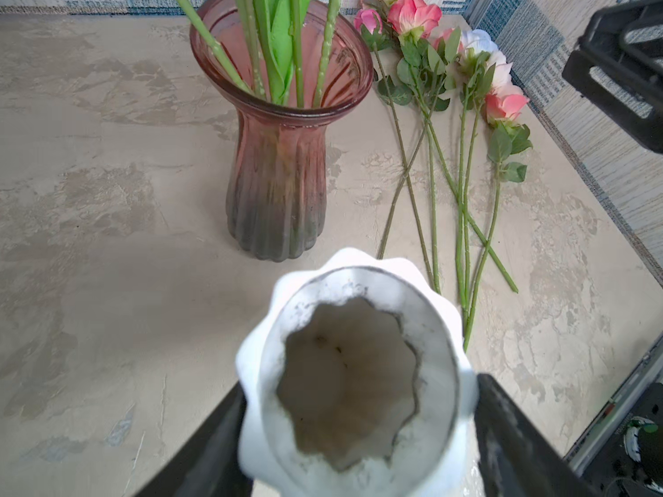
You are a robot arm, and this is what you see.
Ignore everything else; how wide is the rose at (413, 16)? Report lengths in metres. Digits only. 0.078
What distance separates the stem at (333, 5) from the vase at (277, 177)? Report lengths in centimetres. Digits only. 11.2
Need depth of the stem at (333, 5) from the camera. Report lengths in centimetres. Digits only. 17.8
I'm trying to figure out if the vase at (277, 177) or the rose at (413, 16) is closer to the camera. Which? vase
